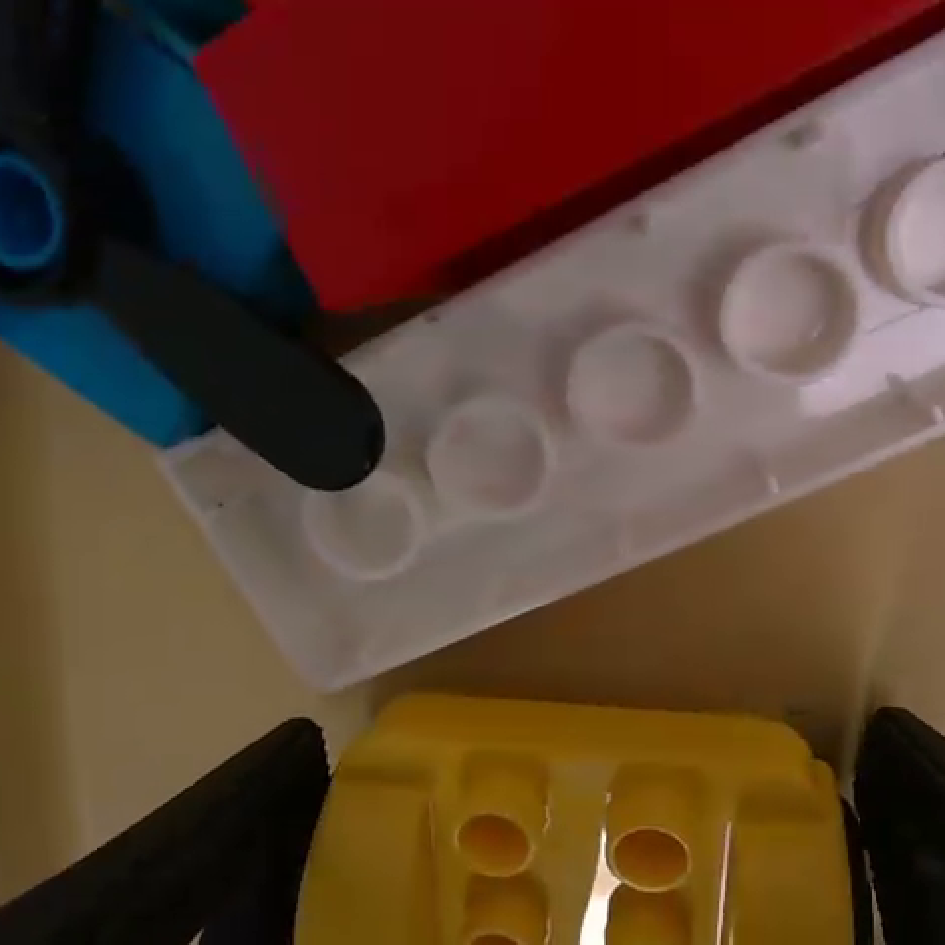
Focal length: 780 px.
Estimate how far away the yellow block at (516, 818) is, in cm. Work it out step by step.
True size ≈ 5.3 cm
Endpoints: (320, 818), (840, 818)
Size in pixels = 840 - 320 = 520 px
Depth = focal length · true size / size in pixels = 780 · 5.3 / 520 = 8.0 cm
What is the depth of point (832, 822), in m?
0.078
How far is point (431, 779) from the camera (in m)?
0.081
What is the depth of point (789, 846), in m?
0.076
